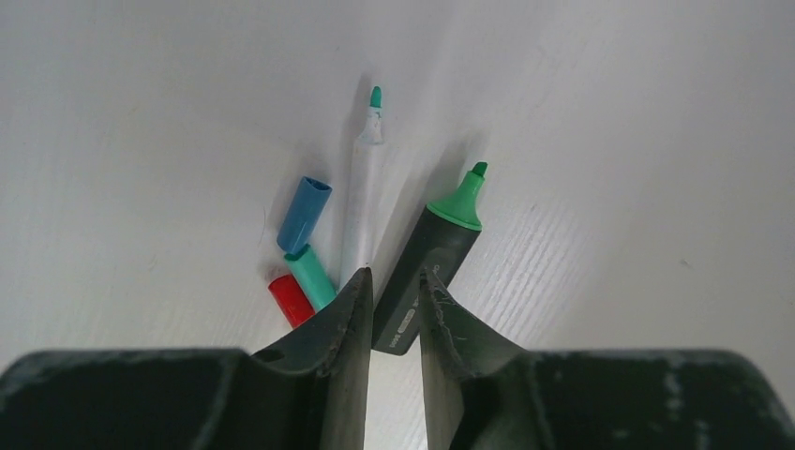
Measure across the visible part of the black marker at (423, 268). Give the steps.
Physical size ≈ 10.1 cm
Endpoints: (374, 350), (486, 164)
Size in pixels = √((486 − 374)² + (350 − 164)²) = 217 px
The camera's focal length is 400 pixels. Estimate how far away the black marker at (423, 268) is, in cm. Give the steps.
Distance from the camera = focal length × physical size ÷ size in pixels = 400 × 10.1 ÷ 217 = 18.6 cm
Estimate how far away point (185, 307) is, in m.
0.175
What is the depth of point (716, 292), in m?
0.237
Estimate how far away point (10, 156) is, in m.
0.140
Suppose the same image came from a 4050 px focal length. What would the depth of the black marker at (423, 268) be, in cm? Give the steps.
Distance from the camera = focal length × physical size ÷ size in pixels = 4050 × 10.1 ÷ 217 = 188.5 cm
